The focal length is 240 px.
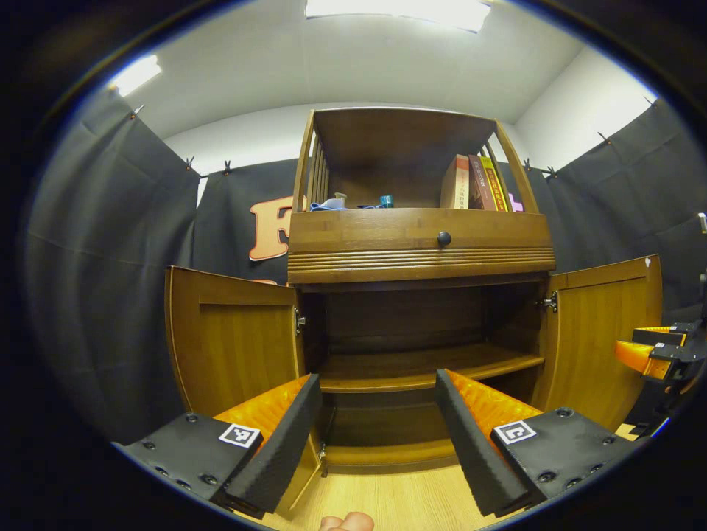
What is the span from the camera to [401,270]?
16.07 inches

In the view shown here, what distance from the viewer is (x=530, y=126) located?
1402 mm

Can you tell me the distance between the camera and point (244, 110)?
2033 mm

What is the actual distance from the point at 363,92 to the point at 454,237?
2478mm

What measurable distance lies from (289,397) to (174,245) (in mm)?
1054

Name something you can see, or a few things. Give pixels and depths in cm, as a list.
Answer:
- wooden shoe cabinet (419,247): 41.6 cm

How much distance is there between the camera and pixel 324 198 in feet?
2.71

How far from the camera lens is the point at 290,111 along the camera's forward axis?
184.7 centimetres

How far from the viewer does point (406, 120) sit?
2.021 feet

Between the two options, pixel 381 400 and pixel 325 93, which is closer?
pixel 381 400

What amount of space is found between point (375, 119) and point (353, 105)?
195.9 cm

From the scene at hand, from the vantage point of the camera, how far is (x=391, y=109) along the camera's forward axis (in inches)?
22.68

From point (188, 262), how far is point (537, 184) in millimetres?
1843

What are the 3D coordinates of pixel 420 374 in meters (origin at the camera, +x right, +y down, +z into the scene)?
(0.143, 0.273, 0.454)

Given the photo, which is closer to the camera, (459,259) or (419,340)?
(459,259)

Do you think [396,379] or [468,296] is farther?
[468,296]

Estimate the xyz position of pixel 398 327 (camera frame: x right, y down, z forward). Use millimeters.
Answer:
(145, 230, 730)

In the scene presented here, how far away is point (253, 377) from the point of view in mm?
266
